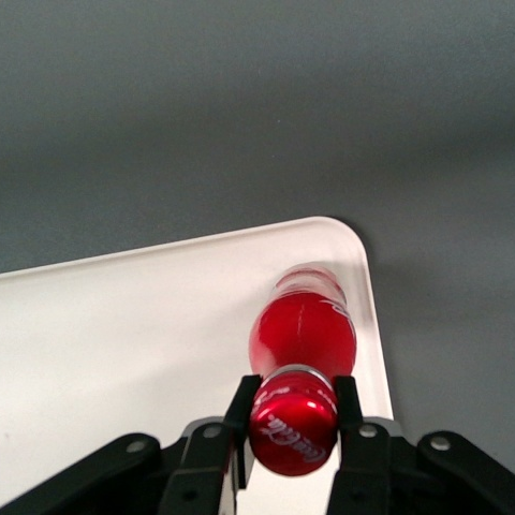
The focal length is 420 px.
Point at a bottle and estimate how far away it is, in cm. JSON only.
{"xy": [304, 343], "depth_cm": 15.8}
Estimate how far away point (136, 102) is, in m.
0.293
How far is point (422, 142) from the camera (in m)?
0.294
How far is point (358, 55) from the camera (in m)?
0.288
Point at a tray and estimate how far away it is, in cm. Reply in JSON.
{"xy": [96, 349], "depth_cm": 31.2}
